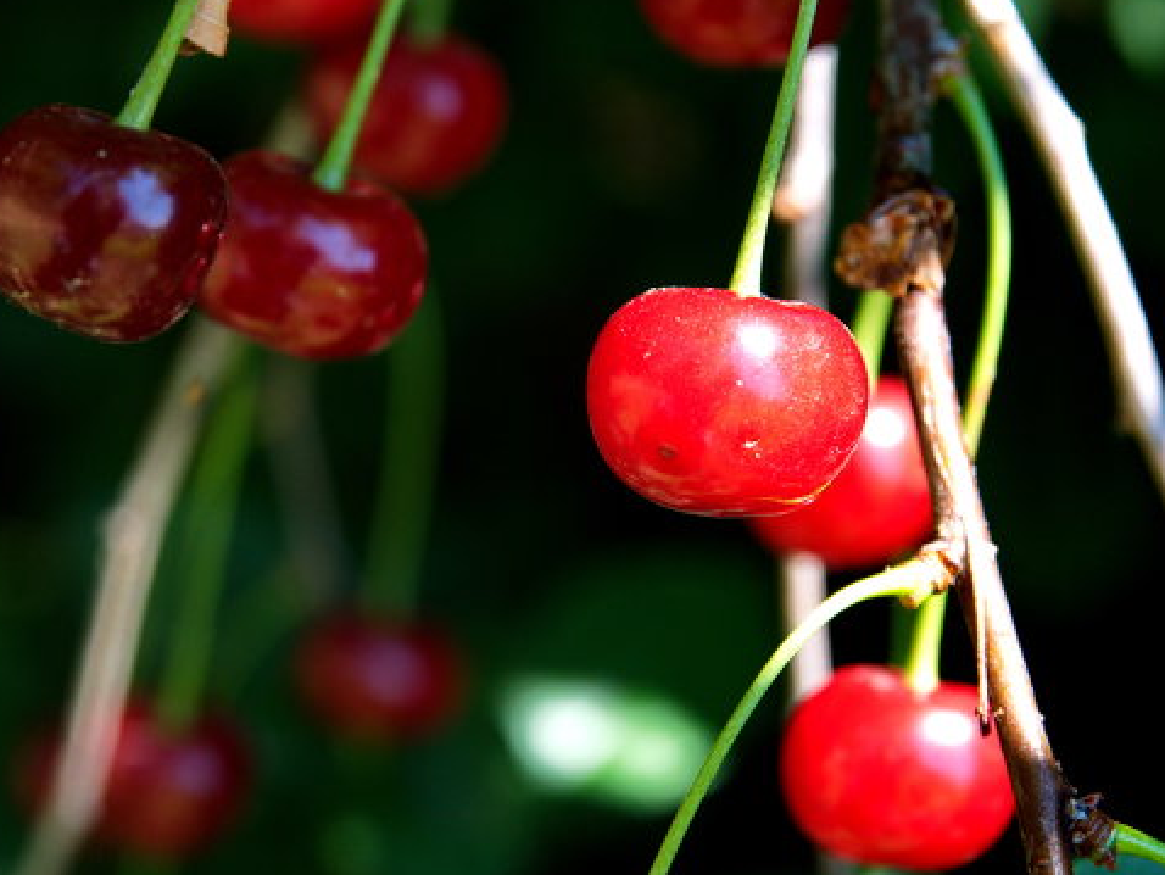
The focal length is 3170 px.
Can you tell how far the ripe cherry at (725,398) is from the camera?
20.6cm from the camera.
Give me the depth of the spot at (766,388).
20.7cm, roughly.
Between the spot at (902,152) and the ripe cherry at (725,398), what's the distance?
~3.2cm
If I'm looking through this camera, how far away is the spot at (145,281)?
Roughly 21.6cm from the viewpoint.
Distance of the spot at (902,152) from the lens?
Roughly 22.9cm.
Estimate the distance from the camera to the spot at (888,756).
23.6cm.
